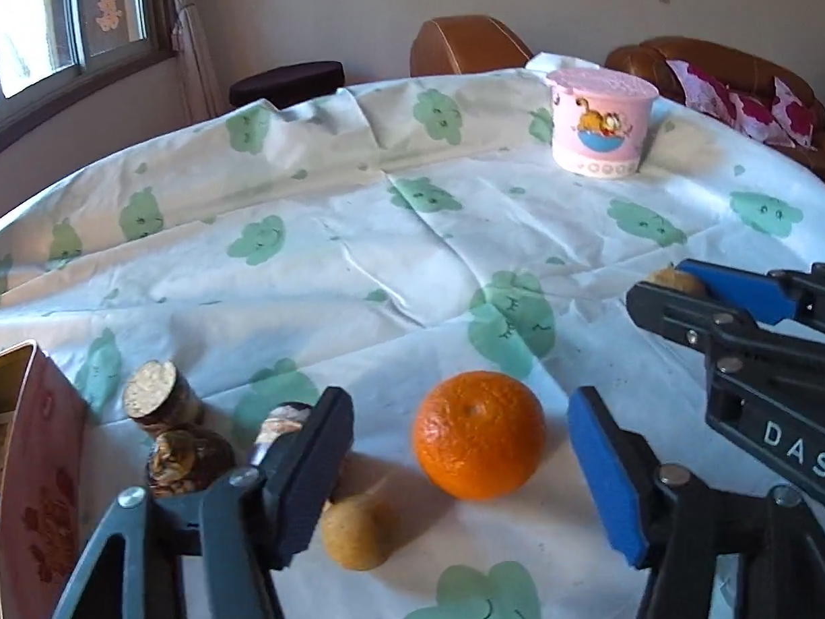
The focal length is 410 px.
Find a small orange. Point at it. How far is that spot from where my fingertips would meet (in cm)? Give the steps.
Where the fingertips would meet: at (459, 396), depth ~ 13.1 cm
Small orange: at (477, 428), depth ~ 12.4 cm
Ahead = object depth - fingertip depth = 12.4 - 13.1 = -0.7 cm
Right of the fingertips ~ 0.6 cm
Down from the fingertips ~ 0.9 cm
Distance = sqrt(ahead**2 + right**2 + down**2) = sqrt((-0.7)**2 + 0.6**2 + 0.9**2) = 1.3 cm
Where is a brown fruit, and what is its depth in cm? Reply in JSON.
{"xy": [357, 528], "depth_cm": 10.5}
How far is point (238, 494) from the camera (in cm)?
6.5
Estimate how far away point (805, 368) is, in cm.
7.8
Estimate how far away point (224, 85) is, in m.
1.917
